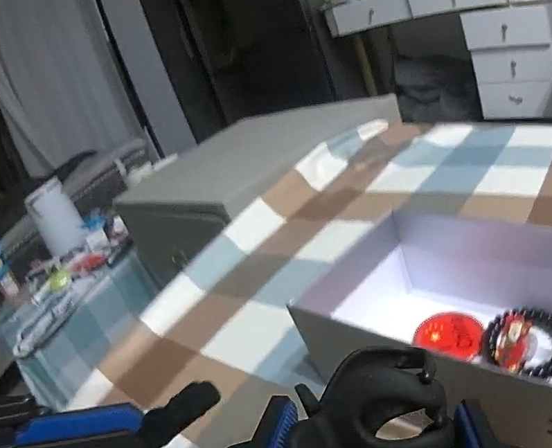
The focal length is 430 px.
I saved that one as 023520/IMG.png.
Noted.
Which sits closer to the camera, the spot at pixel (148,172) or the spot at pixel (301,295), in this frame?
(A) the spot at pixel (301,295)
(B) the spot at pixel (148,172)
(A) the spot at pixel (301,295)
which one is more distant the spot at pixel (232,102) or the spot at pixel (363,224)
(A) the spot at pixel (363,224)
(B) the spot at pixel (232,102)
(B) the spot at pixel (232,102)
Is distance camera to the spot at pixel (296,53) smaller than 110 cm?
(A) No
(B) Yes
(A) No
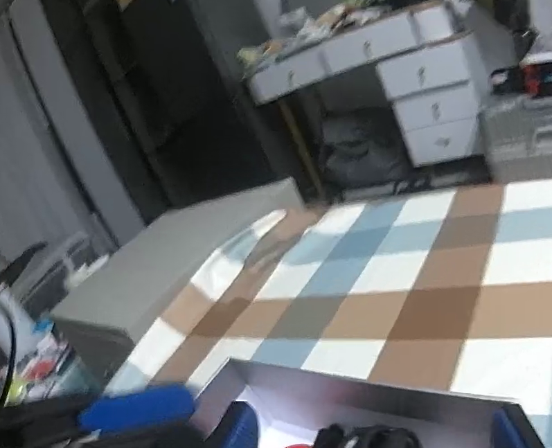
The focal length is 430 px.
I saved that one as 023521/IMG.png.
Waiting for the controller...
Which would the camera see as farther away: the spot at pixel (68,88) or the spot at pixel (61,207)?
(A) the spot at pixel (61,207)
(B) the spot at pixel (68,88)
(A) the spot at pixel (61,207)
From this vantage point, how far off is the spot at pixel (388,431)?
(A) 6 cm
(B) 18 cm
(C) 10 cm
(B) 18 cm
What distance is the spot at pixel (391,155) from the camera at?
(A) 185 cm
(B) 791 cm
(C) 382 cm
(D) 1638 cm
(A) 185 cm
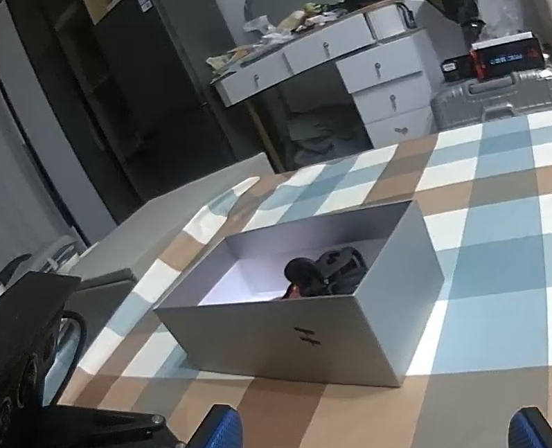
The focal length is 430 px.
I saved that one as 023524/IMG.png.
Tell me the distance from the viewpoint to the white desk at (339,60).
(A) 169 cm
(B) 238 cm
(A) 169 cm
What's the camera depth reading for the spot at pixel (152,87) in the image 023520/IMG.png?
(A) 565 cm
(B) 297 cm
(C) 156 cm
(B) 297 cm
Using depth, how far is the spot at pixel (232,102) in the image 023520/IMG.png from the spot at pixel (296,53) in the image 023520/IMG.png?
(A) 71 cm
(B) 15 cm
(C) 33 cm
(A) 71 cm
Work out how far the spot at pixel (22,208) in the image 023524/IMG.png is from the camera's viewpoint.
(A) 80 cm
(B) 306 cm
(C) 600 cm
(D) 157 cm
(B) 306 cm
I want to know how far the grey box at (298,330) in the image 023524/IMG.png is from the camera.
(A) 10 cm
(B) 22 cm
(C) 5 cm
(B) 22 cm
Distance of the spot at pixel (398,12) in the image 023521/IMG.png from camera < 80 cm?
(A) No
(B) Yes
(A) No
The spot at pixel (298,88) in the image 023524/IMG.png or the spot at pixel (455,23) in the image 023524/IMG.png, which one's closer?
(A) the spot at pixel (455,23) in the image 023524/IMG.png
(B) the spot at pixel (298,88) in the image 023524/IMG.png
(A) the spot at pixel (455,23) in the image 023524/IMG.png
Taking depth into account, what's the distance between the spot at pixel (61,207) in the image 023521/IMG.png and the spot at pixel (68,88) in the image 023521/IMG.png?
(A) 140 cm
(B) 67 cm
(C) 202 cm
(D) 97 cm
(D) 97 cm
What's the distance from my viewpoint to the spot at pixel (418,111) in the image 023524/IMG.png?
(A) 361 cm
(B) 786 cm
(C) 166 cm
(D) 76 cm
(C) 166 cm
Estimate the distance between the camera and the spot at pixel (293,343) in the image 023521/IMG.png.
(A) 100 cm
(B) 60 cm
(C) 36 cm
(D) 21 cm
(C) 36 cm
